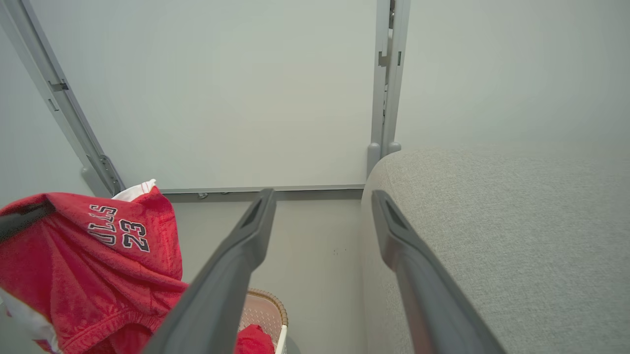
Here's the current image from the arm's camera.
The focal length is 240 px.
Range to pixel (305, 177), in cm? around 86.5 centimetres
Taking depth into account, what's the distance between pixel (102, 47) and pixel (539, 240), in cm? around 105.2 centimetres
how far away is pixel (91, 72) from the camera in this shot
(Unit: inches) around 28.1 inches
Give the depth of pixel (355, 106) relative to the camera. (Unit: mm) around 728 millimetres
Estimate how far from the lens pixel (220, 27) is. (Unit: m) around 0.639 metres
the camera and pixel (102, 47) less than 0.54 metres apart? no
